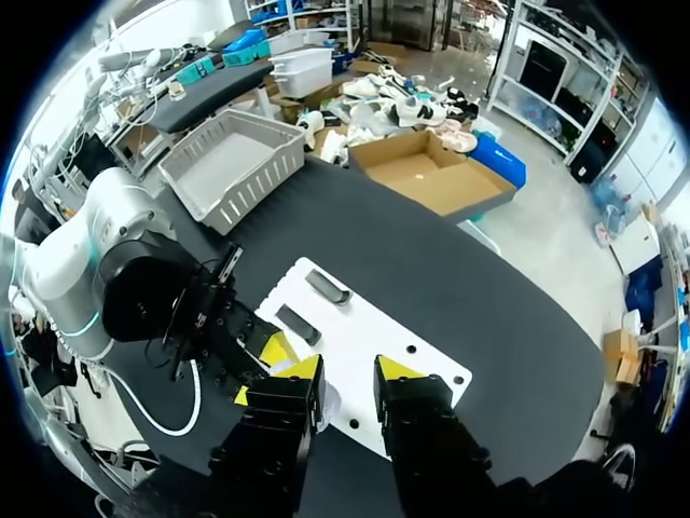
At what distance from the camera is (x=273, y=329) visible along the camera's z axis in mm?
144

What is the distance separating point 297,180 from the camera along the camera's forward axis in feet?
1.328

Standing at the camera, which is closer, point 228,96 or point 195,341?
point 195,341

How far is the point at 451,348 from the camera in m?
0.277

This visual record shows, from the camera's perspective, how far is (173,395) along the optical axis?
10.13 inches

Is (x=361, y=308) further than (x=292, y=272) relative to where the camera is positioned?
No

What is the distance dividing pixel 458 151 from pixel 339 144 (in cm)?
47.2

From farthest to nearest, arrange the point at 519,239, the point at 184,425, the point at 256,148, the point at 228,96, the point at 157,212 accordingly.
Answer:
the point at 519,239, the point at 228,96, the point at 256,148, the point at 184,425, the point at 157,212

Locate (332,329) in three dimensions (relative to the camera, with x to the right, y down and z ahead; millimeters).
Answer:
(-22, 76, 289)

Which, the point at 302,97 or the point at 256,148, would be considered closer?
the point at 256,148

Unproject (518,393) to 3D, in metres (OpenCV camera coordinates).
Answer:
(0.256, 0.186, 0.238)

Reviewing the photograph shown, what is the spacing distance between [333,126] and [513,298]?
93.5 centimetres

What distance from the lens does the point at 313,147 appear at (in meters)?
0.784

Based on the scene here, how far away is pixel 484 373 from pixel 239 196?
47.0 cm

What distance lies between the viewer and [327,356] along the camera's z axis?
0.276 metres

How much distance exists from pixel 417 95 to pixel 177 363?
0.934 metres

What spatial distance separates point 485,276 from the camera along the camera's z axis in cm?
31.3

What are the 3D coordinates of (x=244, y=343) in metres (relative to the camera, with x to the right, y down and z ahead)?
(-0.073, 0.050, 0.140)

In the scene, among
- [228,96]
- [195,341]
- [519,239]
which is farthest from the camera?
[519,239]

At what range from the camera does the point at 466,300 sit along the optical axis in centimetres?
30.1

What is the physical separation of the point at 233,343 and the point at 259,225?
269 mm

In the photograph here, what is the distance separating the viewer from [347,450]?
23.1cm

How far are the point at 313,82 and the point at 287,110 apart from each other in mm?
281
